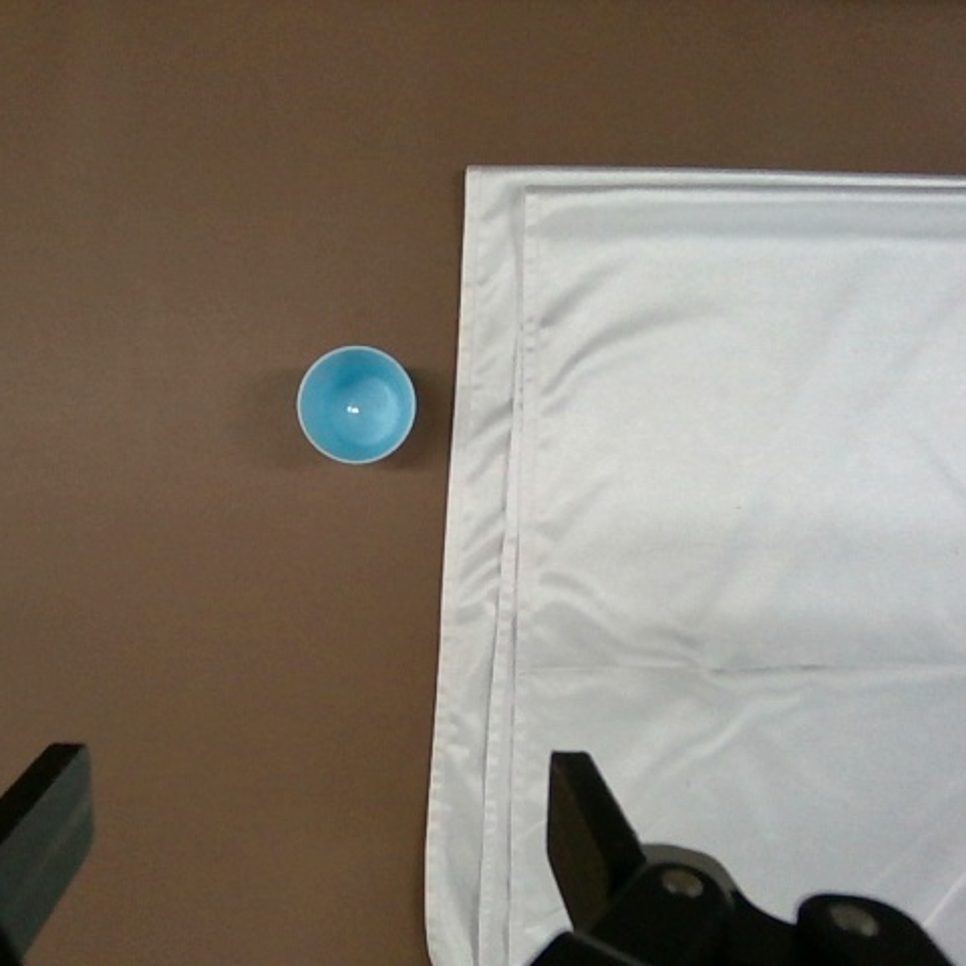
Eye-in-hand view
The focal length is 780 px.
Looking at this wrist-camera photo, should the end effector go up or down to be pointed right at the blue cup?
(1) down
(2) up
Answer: 2
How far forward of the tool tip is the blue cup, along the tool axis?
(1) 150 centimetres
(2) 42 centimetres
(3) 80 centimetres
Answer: 2
